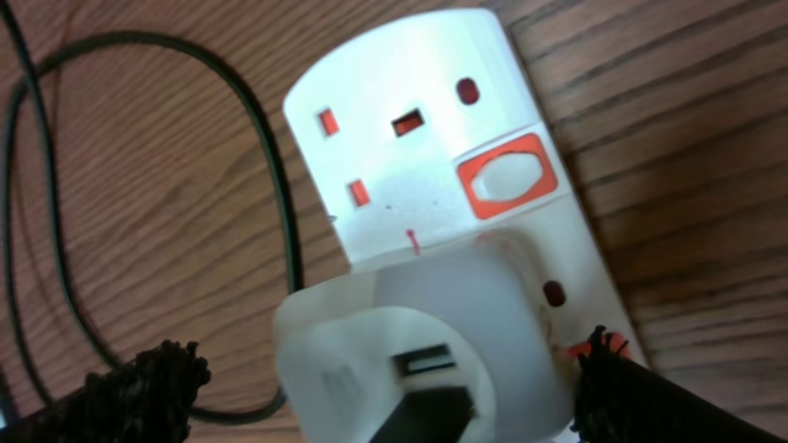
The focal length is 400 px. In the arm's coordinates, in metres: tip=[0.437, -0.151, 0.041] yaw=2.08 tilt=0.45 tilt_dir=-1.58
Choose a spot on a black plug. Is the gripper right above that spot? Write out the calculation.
Black plug: pixel (432, 409)
Going straight down, the gripper lands at: (389, 366)
Offset right in the image ~ 0.015 m
Offset up in the image ~ 0.005 m (measured parallel to the ground, though from here the point appears below the landing spot)
Image right, in the arm's axes = (cos(yaw), sin(yaw)) = (cos(2.08), sin(2.08)) = (-0.487, 0.873)
Image up, in the arm's axes = (-sin(yaw), cos(yaw)) = (-0.873, -0.487)
Move = offset right * image right + offset up * image up = 0.015 * (-0.487, 0.873) + 0.005 * (-0.873, -0.487) = (-0.012, 0.011) m
New position = tip + move = (0.437, -0.151) + (-0.012, 0.011) = (0.425, -0.140) m
Length of the move = sqrt((-0.012)**2 + 0.011**2) = 0.016 m
Lined up (within 0.02 m)? 0.016 < 0.02, so yes
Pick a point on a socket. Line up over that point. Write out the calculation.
Socket: pixel (419, 135)
Going straight down, the gripper lands at: (389, 366)
Offset right in the image ~ -0.002 m
Offset up in the image ~ 0.054 m
Image right, in the arm's axes = (cos(yaw), sin(yaw)) = (cos(2.08), sin(2.08)) = (-0.487, 0.873)
Image up, in the arm's axes = (-sin(yaw), cos(yaw)) = (-0.873, -0.487)
Move = offset right * image right + offset up * image up = -0.002 * (-0.487, 0.873) + 0.054 * (-0.873, -0.487) = (-0.046, -0.028) m
New position = tip + move = (0.437, -0.151) + (-0.046, -0.028) = (0.391, -0.179) m
Length of the move = sqrt((-0.046)**2 + (-0.028)**2) = 0.054 m
Lined up before the move (within 0.02 m)? 0.054 >= 0.02, so no
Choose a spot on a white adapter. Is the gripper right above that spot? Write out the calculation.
White adapter: pixel (406, 325)
Going straight down, the gripper lands at: (389, 366)
Offset right in the image ~ 0.008 m
Offset up in the image ~ 0.017 m
Image right, in the arm's axes = (cos(yaw), sin(yaw)) = (cos(2.08), sin(2.08)) = (-0.487, 0.873)
Image up, in the arm's axes = (-sin(yaw), cos(yaw)) = (-0.873, -0.487)
Move = offset right * image right + offset up * image up = 0.008 * (-0.487, 0.873) + 0.017 * (-0.873, -0.487) = (-0.019, -0.001) m
New position = tip + move = (0.437, -0.151) + (-0.019, -0.001) = (0.418, -0.152) m
Length of the move = sqrt((-0.019)**2 + (-0.001)**2) = 0.019 m
Lined up (within 0.02 m)? 0.019 < 0.02, so yes
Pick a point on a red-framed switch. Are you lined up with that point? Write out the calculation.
Red-framed switch: pixel (502, 177)
Going straight down, the gripper lands at: (389, 366)
Offset right in the image ~ 0.020 m
Offset up in the image ~ 0.044 m
Image right, in the arm's axes = (cos(yaw), sin(yaw)) = (cos(2.08), sin(2.08)) = (-0.487, 0.873)
Image up, in the arm's axes = (-sin(yaw), cos(yaw)) = (-0.873, -0.487)
Move = offset right * image right + offset up * image up = 0.020 * (-0.487, 0.873) + 0.044 * (-0.873, -0.487) = (-0.048, -0.004) m
New position = tip + move = (0.437, -0.151) + (-0.048, -0.004) = (0.389, -0.155) m
Length of the move = sqrt((-0.048)**2 + (-0.004)**2) = 0.048 m
Lined up (within 0.02 m)? 0.048 >= 0.02, so no
